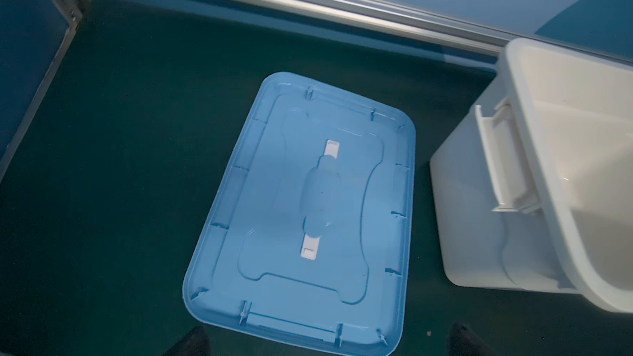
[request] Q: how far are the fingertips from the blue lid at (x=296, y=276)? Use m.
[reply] 0.189 meters
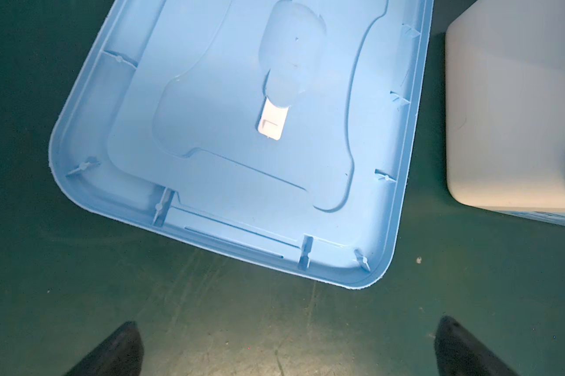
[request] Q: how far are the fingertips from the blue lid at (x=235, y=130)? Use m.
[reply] 0.143 meters
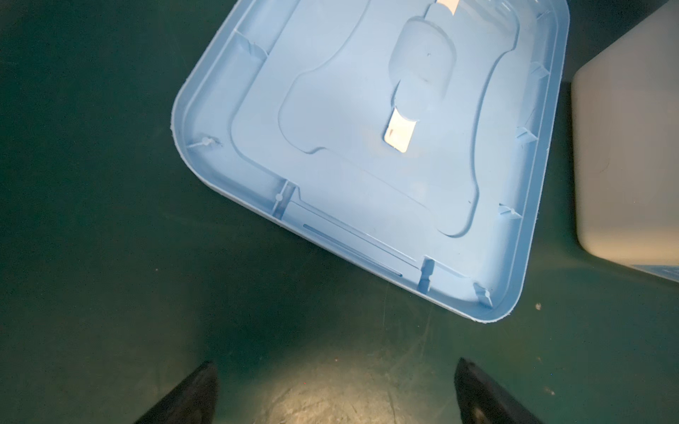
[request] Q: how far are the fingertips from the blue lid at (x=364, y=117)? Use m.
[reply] 0.143 meters
